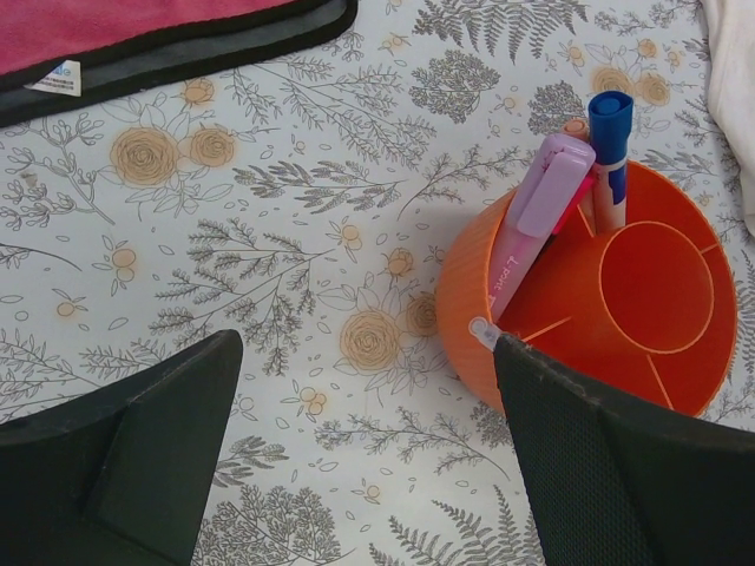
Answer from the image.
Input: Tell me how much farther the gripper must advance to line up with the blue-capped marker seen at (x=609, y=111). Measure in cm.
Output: 9.6 cm
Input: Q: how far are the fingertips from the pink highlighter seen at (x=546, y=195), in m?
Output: 0.115 m
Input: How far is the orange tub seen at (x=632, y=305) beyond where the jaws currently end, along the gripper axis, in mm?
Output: 70 mm
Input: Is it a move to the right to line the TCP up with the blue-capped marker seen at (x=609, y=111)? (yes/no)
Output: Yes
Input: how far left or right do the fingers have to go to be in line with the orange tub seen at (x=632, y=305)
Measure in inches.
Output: 5.7 in to the right
